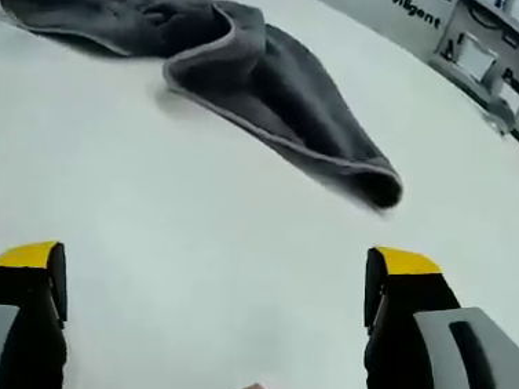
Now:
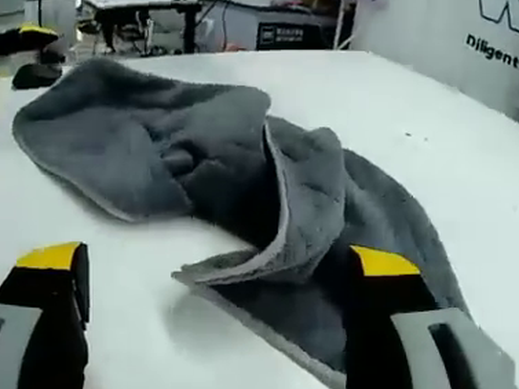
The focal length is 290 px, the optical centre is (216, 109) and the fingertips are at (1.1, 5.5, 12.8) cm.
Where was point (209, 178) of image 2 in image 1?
[179, 25]
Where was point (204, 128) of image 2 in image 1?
out of view
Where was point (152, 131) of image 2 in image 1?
[132, 4]
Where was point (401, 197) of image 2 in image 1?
[304, 51]
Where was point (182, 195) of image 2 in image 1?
[159, 36]
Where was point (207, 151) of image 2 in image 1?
[175, 9]
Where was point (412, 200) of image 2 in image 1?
[312, 55]
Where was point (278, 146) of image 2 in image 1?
[222, 9]
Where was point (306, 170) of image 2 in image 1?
[240, 21]
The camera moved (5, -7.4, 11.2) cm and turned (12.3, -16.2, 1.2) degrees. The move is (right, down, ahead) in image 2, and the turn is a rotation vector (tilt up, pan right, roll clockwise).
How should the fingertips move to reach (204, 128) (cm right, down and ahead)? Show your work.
Same point in image 1: out of view, so can't triangulate
Depth ≈ 22.8 cm
Right of the camera = (x - centre x) * depth / focal length = (204 - 216) * 22.8 / 290 = -0.9 cm
Down from the camera = (y - centre y) * depth / focal length = (128 - 109) * 22.8 / 290 = 1.5 cm
From the fingertips = (right, down, depth) - fingertips = (-0.9, 1.5, 22.8) - (1.1, 5.5, 12.8) = (-2.0, -4.0, 10.0) cm
Between the fingers? no
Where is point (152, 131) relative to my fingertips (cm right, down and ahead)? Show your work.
Same point in image 1: (132, 4)
Lens distortion: too large to triangulate
Depth ≈ 29.4 cm
Right of the camera ≈ -6.7 cm
Down from the camera ≈ 2.3 cm
From the fingertips = (right, down, depth) - fingertips = (-6.7, 2.3, 29.4) - (1.1, 5.5, 12.8) = (-7.8, -3.2, 16.6) cm
Between the fingers? no
